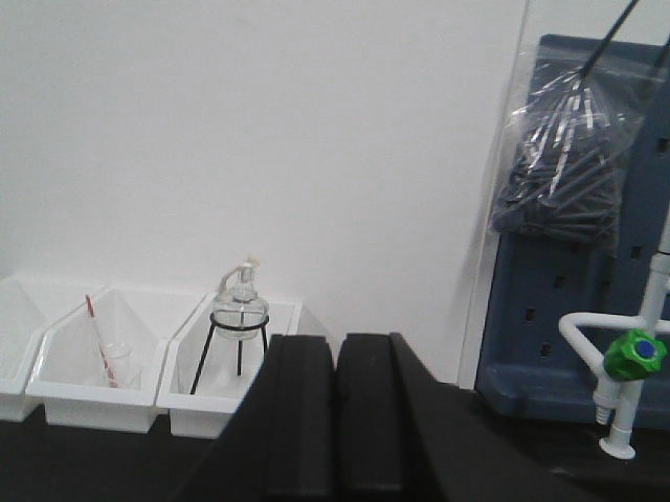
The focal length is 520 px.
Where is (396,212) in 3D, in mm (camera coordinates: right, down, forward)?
(94, -37, 814)

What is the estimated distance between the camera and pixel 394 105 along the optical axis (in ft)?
2.55

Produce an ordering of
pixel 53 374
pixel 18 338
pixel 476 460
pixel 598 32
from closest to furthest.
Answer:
pixel 476 460
pixel 53 374
pixel 598 32
pixel 18 338

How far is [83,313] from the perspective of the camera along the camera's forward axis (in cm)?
74.2

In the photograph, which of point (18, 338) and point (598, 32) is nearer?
point (598, 32)

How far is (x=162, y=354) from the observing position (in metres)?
0.66

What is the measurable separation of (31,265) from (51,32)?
360 mm

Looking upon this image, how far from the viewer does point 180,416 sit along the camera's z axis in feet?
2.13

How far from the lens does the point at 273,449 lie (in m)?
0.08

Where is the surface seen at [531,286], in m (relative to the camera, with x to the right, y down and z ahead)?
(0.300, 0.076, 0.806)

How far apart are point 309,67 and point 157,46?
22.2cm

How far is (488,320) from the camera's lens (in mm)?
830

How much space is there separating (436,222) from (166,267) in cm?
43.6

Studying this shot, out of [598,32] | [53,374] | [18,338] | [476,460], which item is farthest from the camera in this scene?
[18,338]

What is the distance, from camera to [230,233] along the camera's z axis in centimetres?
82.6

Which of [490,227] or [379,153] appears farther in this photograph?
[379,153]

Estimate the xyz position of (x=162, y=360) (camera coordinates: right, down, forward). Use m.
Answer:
(-0.216, 0.155, 0.652)

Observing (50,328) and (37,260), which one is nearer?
(50,328)

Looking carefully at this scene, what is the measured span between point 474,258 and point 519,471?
781 millimetres

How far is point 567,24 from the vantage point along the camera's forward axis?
736 mm

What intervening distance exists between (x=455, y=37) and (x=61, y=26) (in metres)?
0.57

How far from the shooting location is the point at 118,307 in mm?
836

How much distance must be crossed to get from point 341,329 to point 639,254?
1.534 feet
